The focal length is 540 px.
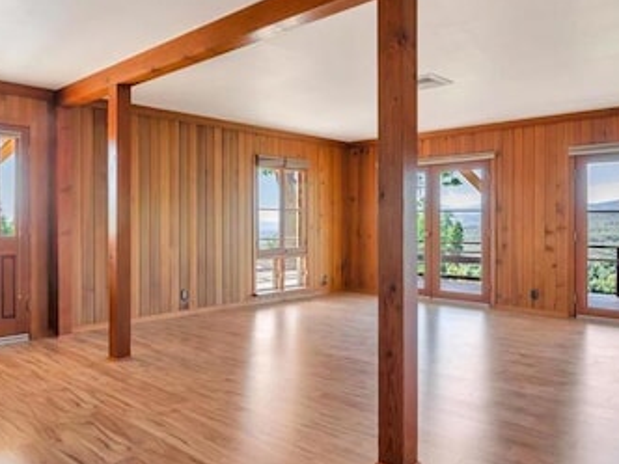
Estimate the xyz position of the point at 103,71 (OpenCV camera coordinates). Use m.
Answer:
(-1.88, -1.45, 4.73)

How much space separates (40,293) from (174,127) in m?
2.65

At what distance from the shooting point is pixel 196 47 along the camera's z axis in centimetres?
375

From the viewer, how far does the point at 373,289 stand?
9264mm

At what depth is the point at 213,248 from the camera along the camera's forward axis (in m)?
7.29

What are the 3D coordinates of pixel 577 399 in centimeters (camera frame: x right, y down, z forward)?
(177, 113, 382)

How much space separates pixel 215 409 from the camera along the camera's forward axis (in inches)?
134

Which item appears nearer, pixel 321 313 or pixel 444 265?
pixel 321 313

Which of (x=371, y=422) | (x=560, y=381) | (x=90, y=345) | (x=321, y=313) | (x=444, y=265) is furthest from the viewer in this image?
(x=444, y=265)

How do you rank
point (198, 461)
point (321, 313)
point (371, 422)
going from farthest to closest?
point (321, 313)
point (371, 422)
point (198, 461)

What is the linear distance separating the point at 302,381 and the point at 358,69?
2774 mm

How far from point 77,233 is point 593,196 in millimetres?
6233

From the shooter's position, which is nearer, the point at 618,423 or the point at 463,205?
the point at 618,423

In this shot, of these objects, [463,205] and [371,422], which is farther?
[463,205]

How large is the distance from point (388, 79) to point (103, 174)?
429 cm

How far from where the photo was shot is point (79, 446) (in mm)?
2765

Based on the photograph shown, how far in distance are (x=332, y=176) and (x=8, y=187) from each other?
17.7 feet

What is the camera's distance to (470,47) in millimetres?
4361

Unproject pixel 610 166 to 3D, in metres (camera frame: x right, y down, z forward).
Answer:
(3.60, -0.79, 6.99)

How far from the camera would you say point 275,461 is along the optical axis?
8.80 feet

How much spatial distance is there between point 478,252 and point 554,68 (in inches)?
140

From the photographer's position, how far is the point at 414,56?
2.67m

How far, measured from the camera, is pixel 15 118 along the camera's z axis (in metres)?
5.17
